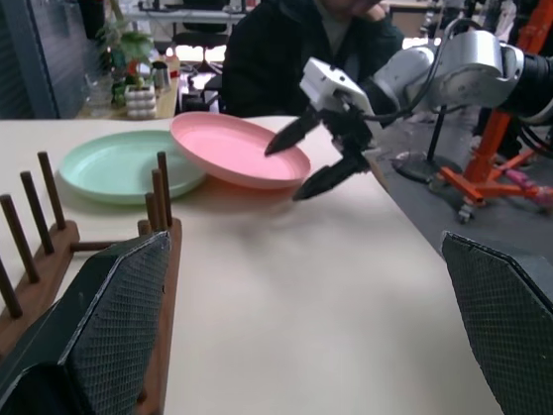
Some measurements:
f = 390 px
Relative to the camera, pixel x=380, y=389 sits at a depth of 26.8 centimetres.
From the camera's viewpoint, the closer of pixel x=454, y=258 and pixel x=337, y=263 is pixel x=454, y=258.
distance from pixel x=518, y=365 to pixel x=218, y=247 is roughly 34.1 centimetres
